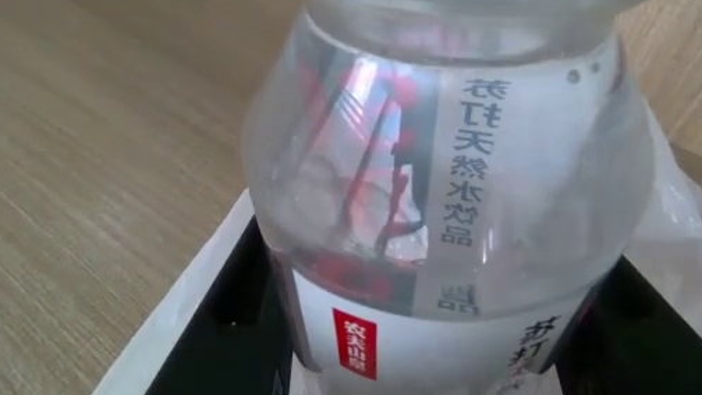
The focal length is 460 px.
[request] Does the spot at pixel column 11, row 113 or the spot at pixel column 223, row 7 sit farther from the camera? Tell me briefly.
[reply] The spot at pixel column 223, row 7 is more distant.
[request] State how much farther from the camera the spot at pixel column 191, row 103 is than the spot at pixel column 128, row 192. Answer in cm. A rough figure will do. Tell me briefly.
[reply] Just about 4cm.
[request] Give me the range from the camera to the spot at pixel column 88, row 367. Answer in cm. A rough figure will do. Tell me briefly.
[reply] Somewhere near 17cm.
[request] Is the spot at pixel column 41, row 294 in front of the spot at pixel column 29, row 11, as seen from the camera?
[reply] Yes
